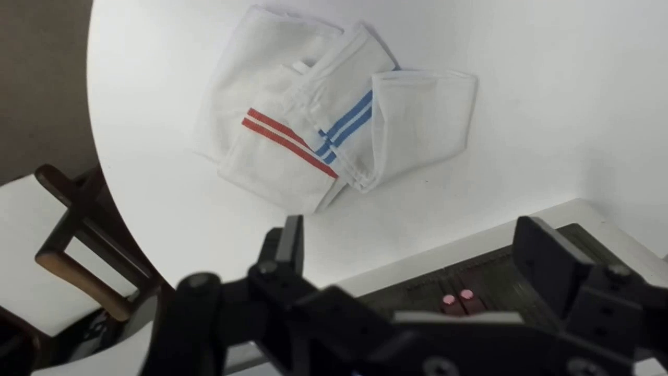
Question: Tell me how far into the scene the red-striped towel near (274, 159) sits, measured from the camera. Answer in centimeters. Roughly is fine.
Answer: 49 cm.

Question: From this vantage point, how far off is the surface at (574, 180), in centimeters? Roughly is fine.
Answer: 53 cm.

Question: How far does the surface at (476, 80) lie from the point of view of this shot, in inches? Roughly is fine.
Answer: 18 in.

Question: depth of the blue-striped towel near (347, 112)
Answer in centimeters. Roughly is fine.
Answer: 46 cm.

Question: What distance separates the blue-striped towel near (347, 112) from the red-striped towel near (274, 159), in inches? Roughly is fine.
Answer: 4 in.

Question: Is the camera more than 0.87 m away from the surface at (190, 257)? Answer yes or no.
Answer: No.

